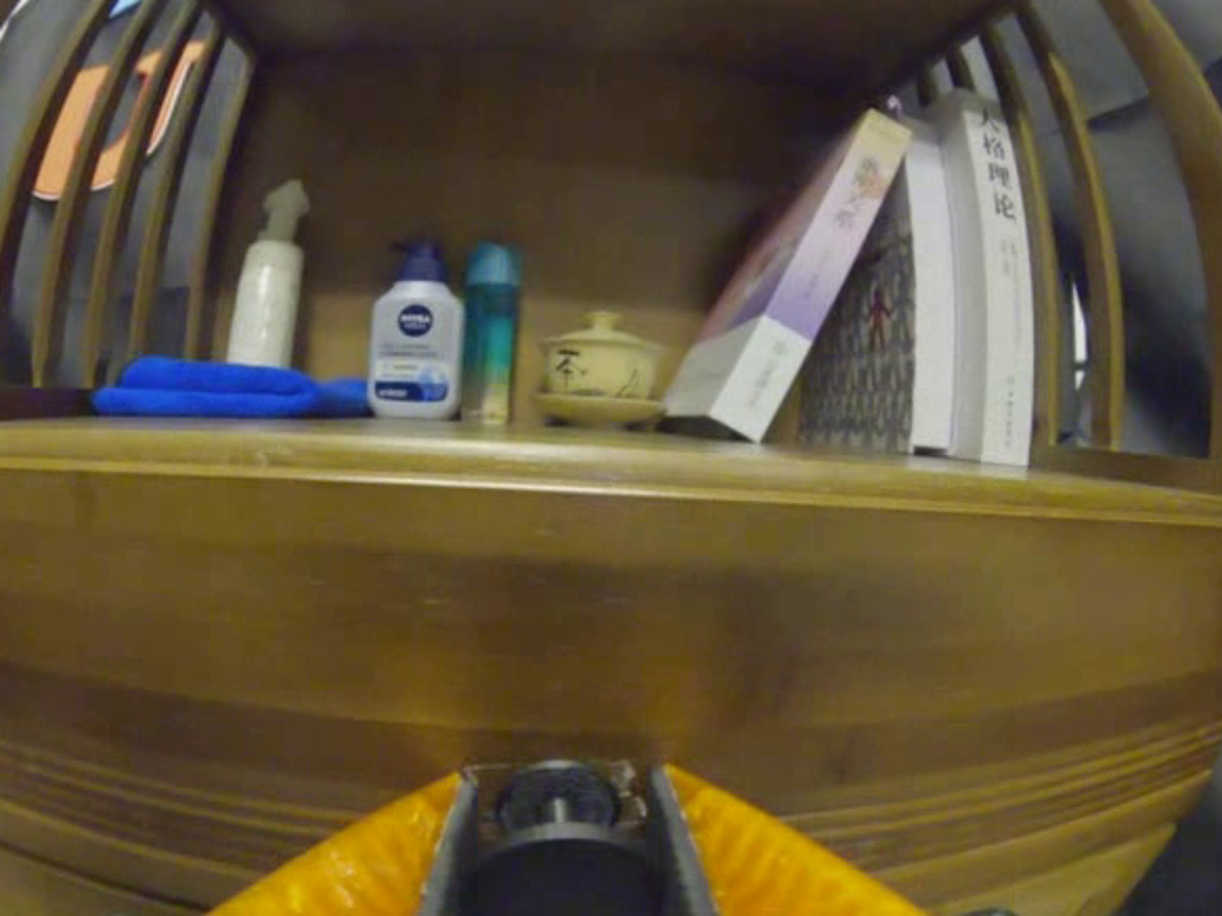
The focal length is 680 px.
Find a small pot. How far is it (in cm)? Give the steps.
Pixel: (604, 361)
Edge pixels: (543, 354), (663, 354)
Apparent size = 663 - 543 = 120 px
True size ≈ 7.4 cm
Distance = focal length × true size / apparent size = 680 × 7.4 / 120 = 41.9 cm
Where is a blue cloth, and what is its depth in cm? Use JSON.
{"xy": [168, 386], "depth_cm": 32.2}
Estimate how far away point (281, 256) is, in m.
0.413
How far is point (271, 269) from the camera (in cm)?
41.1
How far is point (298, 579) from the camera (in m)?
0.130
